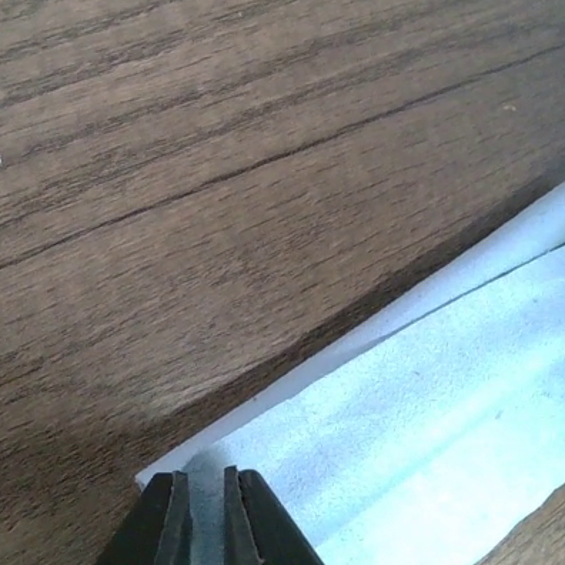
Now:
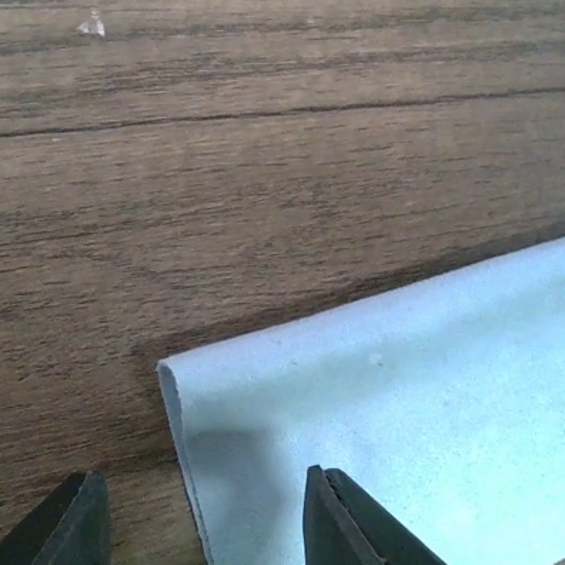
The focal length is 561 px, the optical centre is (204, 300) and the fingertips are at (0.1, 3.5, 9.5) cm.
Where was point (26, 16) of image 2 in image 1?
out of view
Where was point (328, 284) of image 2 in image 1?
[277, 346]
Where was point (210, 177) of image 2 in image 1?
[141, 276]
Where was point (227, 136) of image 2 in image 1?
[147, 229]
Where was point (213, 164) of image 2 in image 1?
[140, 262]
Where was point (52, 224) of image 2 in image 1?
[0, 370]
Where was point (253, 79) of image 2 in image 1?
[158, 164]
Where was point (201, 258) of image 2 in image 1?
[152, 359]
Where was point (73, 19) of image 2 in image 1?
out of view
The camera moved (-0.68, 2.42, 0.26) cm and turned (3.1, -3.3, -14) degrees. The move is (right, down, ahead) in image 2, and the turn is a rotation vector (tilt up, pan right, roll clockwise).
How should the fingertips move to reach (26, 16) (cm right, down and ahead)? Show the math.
Same point in image 1: out of view, so can't triangulate
Depth by eye ≈ 11.0 cm
Right of the camera = (x - centre x) × depth / focal length = (26 - 204) × 11.0 / 561 = -3.5 cm
Down from the camera = (y - centre y) × depth / focal length = (16 - 300) × 11.0 / 561 = -5.6 cm
From the fingertips = (right, down, depth) - fingertips = (-3.5, -5.6, 11.0) - (0.1, 3.5, 9.5) = (-3.6, -9.1, 1.5) cm
Would closing now pinch that exact spot? no
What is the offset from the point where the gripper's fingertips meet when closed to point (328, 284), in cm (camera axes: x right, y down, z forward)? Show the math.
Same point in image 1: (277, 346)
Lens distortion: small
With the camera's turn undone = (277, 346) rotated by (-3.1, 3.3, 14) degrees = (293, 398)
Shift in y = 398 - 284 = 114 px
Pixels from centre = 398 - 300 = 98 px
Depth = (focal length × move down - pixels from centre × move ahead) / shift = (561 × 2.42 - 98 × 0.26) / 114 = (1357.62 - 25.48) / 114 = 1332.14 / 114 = 11.7 cm
Right of the camera = (x - centre x) × depth / focal length = (328 - 204) × 11.7 / 561 = 2.6 cm
Down from the camera = (y - centre y) × depth / focal length = (284 - 300) × 11.7 / 561 = -0.3 cm
From the fingertips = (right, down, depth) - fingertips = (2.6, -0.3, 11.7) - (0.1, 3.5, 9.5) = (2.5, -3.8, 2.2) cm
Would closing now pinch that exact spot? no
